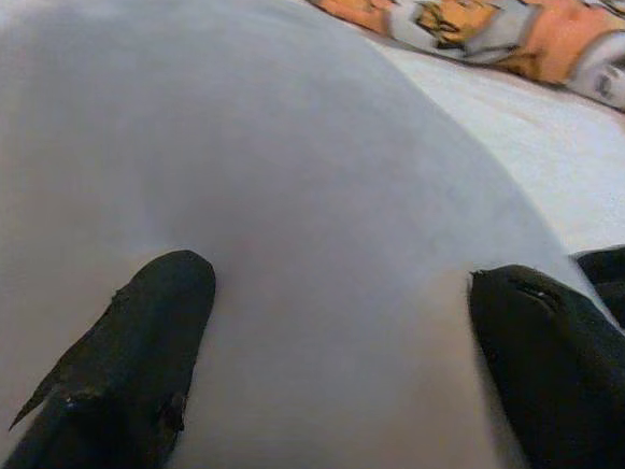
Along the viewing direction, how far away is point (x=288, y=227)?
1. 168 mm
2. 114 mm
2

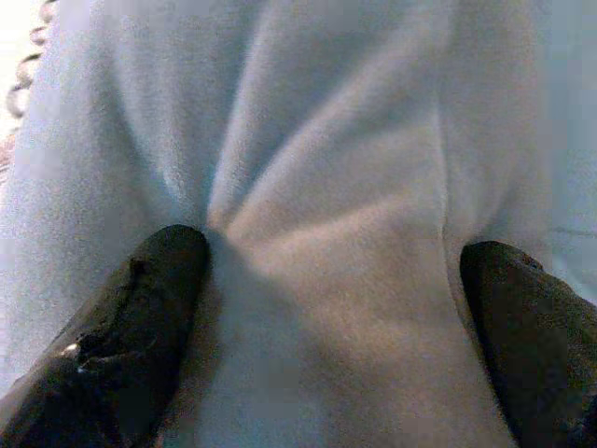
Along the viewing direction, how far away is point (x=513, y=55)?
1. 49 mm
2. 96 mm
2

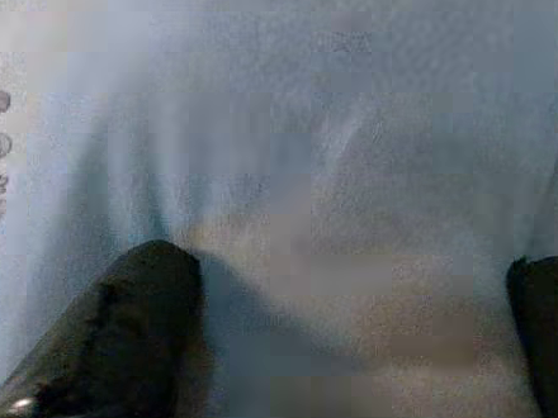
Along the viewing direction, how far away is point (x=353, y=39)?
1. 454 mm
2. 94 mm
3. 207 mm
2

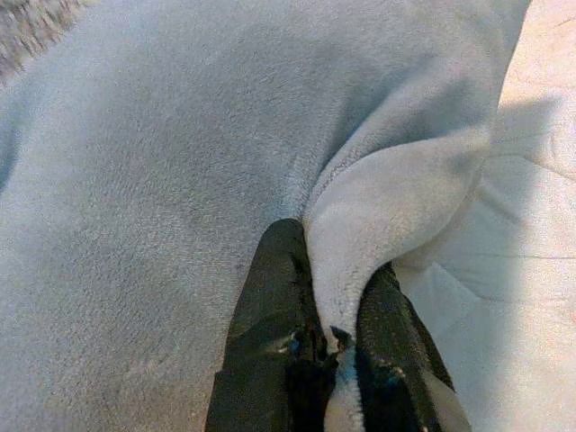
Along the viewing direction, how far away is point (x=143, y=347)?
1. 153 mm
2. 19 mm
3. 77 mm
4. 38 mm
3

